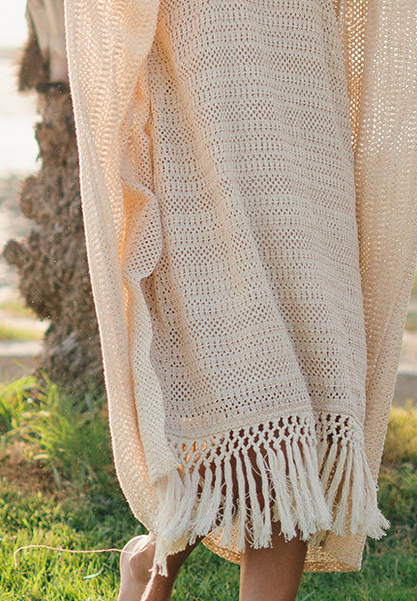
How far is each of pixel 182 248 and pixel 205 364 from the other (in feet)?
0.80

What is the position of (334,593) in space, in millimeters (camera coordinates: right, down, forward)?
(336, 772, 3250)

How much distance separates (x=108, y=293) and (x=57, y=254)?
155 cm

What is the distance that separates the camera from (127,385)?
2471 mm

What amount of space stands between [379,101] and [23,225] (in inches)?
441

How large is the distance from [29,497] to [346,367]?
144 cm

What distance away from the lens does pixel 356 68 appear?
2.85m

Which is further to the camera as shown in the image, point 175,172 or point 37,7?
point 37,7

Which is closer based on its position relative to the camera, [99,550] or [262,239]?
[262,239]

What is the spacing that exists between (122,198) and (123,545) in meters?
1.24

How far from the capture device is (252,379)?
241cm

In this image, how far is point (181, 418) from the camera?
2475 millimetres

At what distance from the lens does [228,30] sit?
2456mm

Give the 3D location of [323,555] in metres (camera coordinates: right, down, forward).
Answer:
(0.28, 0.60, 2.90)

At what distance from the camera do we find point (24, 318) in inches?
308

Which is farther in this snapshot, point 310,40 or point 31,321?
point 31,321

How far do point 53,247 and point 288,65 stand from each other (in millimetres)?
1664

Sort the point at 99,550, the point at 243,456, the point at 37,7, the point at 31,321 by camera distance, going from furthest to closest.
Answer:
the point at 31,321 → the point at 37,7 → the point at 99,550 → the point at 243,456

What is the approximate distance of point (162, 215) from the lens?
8.24 ft

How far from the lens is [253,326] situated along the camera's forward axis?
2.42 metres

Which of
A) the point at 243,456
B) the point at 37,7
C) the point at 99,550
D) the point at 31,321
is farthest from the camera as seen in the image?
the point at 31,321

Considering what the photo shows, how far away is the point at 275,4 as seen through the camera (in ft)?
8.21

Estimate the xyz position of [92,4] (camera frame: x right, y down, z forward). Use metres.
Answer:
(-0.26, -0.65, 2.57)
